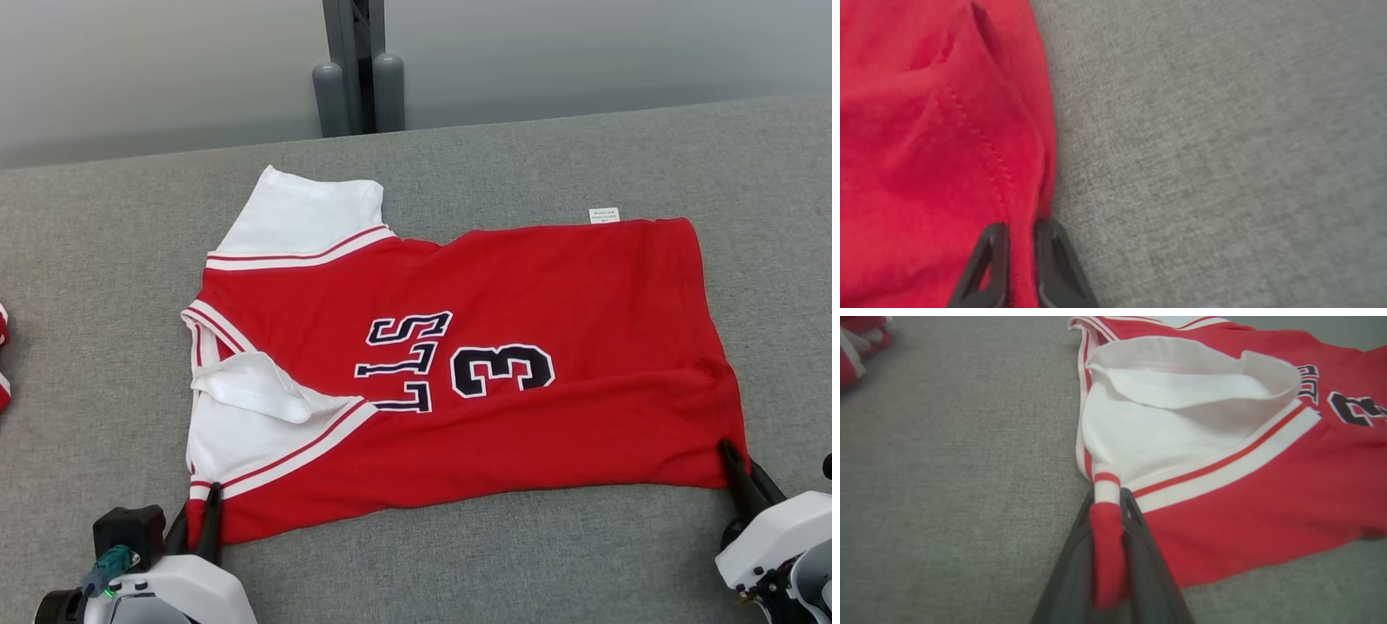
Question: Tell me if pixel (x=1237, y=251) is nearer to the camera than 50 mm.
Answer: No

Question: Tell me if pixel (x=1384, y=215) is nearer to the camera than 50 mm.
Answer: No

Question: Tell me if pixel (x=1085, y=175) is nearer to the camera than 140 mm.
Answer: Yes

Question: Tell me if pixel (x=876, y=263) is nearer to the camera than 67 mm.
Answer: No

